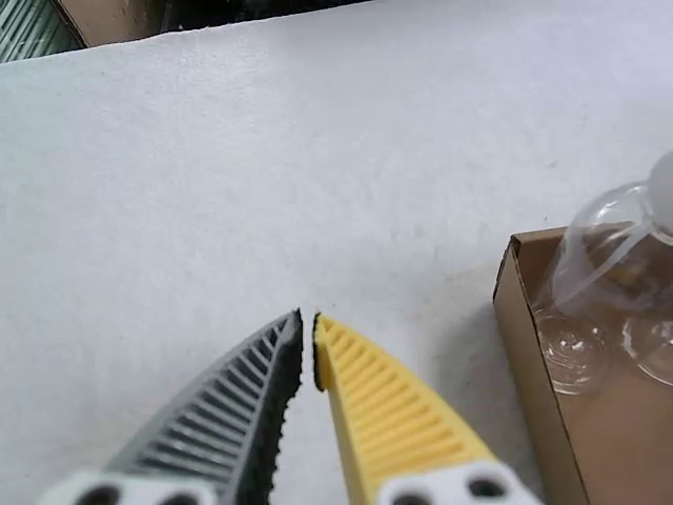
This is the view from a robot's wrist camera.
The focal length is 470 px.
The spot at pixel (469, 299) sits 23 cm from the camera.
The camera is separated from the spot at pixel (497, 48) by 33 cm.
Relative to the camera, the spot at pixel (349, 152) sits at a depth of 31 cm.
